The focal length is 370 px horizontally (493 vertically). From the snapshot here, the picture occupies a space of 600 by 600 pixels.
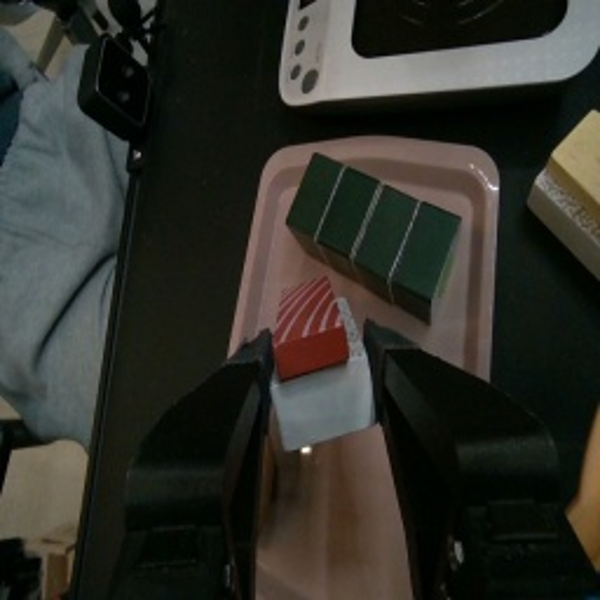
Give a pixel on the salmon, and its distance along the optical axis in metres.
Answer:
(312, 350), 0.107 metres

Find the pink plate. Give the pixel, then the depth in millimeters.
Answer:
(460, 338), 197 millimeters

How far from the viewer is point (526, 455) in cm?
7.2

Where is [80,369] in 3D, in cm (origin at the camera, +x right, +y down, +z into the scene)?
(-26.2, 6.3, 43.4)

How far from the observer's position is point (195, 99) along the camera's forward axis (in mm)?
306

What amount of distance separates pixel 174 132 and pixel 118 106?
0.142 ft

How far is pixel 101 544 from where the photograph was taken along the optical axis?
0.243 metres

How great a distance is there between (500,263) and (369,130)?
103 mm

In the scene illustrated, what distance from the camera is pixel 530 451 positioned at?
0.072 meters

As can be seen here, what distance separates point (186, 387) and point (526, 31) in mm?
252

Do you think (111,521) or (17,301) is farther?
(17,301)

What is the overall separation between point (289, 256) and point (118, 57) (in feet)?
0.621

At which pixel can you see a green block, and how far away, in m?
(383,237), 0.183 m

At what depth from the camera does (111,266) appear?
480 millimetres

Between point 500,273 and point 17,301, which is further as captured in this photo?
point 17,301

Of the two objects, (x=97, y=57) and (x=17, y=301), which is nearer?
(x=97, y=57)

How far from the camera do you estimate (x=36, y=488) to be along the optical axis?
99.1cm

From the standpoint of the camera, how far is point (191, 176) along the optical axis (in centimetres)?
28.9

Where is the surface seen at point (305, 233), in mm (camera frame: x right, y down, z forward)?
(2, -27, 199)

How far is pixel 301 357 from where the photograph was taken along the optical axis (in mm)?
108
